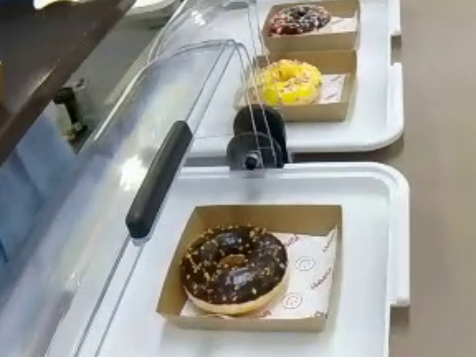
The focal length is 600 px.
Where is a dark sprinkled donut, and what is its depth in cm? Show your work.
Pixel: (298, 19)
Edge pixels: (271, 19), (329, 19)
Apparent size = 329 - 271 = 58 px
Physical size ≈ 8.6 cm
Depth = focal length * physical size / apparent size = 600 * 8.6 / 58 = 89.0 cm
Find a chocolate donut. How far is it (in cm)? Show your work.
Pixel: (232, 270)
Edge pixels: (180, 271), (285, 271)
Apparent size = 285 - 180 = 105 px
Physical size ≈ 8.9 cm
Depth = focal length * physical size / apparent size = 600 * 8.9 / 105 = 50.9 cm
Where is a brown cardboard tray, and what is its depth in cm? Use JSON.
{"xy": [309, 220], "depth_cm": 55.1}
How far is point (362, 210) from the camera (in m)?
0.569
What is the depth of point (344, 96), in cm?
71.8
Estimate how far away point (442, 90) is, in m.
0.740
